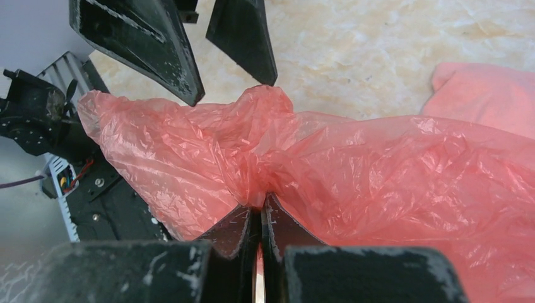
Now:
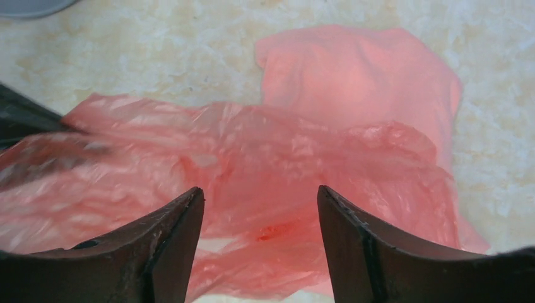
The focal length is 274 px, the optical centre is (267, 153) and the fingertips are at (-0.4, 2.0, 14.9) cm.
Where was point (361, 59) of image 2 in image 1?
out of view
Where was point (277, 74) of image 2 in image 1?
[452, 98]
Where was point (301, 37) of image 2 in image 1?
[501, 74]
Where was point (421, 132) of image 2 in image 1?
out of view
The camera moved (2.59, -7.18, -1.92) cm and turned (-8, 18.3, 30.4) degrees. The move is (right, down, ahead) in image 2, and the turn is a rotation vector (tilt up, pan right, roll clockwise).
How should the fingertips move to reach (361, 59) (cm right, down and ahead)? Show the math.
In image 1: out of view, so can't triangulate
Depth by eye ~ 33.0 cm
Right of the camera = (x - centre x) * depth / focal length = (361 - 267) * 33.0 / 274 = 11.3 cm
Down from the camera = (y - centre y) * depth / focal length = (59 - 153) * 33.0 / 274 = -11.3 cm
Offset = (right, down, depth) - fingertips = (11.3, -11.3, 33.0) - (-0.4, 2.0, 14.9) = (11.7, -13.3, 18.1) cm
Between the fingers? no
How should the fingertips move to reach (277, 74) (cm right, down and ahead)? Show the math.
In image 1: (452, 98)
Lens distortion: small
Corrected for the turn = (452, 98) rotated by (8, -18.3, -30.4) degrees = (298, 8)
Parallax in y = 8 - 74 = -66 px
Pixels from centre = 8 - 153 = -145 px
Depth = (focal length * move down - pixels from centre * move ahead) / parallax = (274 * (-7.18) - (-145) * (-1.92)) / (-66) = (-1967.32 - 278.4) / (-66) = -2245.72 / (-66) = 34.0 cm
Right of the camera = (x - centre x) * depth / focal length = (277 - 267) * 34.0 / 274 = 1.2 cm
Down from the camera = (y - centre y) * depth / focal length = (74 - 153) * 34.0 / 274 = -9.8 cm
Offset = (right, down, depth) - fingertips = (1.2, -9.8, 34.0) - (-0.4, 2.0, 14.9) = (1.6, -11.8, 19.1) cm
Between the fingers? no
